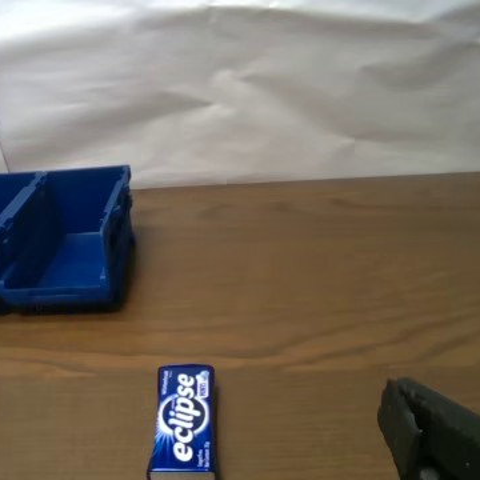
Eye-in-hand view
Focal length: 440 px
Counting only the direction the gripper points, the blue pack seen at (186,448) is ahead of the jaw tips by 8 cm.
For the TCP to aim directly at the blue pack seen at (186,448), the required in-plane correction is 0 cm to the right and 14 cm down.
